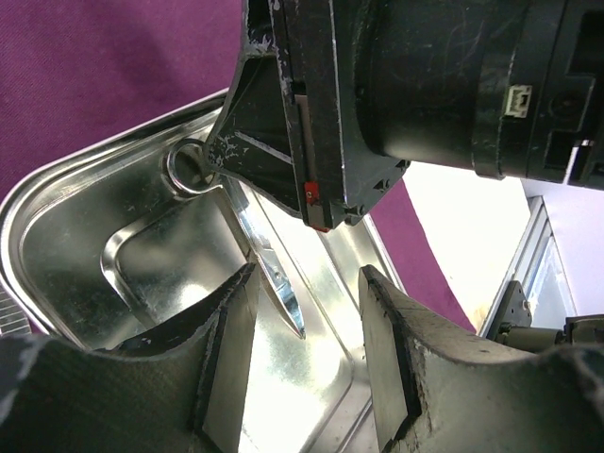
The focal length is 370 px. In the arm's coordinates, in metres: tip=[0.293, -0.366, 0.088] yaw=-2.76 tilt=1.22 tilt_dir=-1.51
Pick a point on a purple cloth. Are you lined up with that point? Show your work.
Purple cloth: at (91, 70)
Where the gripper would land, going straight down: (225, 284)
Error right in the image ≈ -0.079 m
Error up in the image ≈ 0.092 m
Image right, in the arm's axes = (cos(yaw), sin(yaw)) = (cos(-2.76), sin(-2.76)) = (-0.928, -0.372)
Image up, in the arm's axes = (-sin(yaw), cos(yaw)) = (0.372, -0.928)
Move = error right * image right + error up * image up = -0.079 * (-0.928, -0.372) + 0.092 * (0.372, -0.928) = (0.108, -0.056) m
New position = tip + move = (0.293, -0.366) + (0.108, -0.056) = (0.401, -0.422) m
Distance to move = sqrt(0.108^2 + (-0.056)^2) = 0.122 m
Lined up (within 0.02 m)? 0.122 >= 0.02, so no
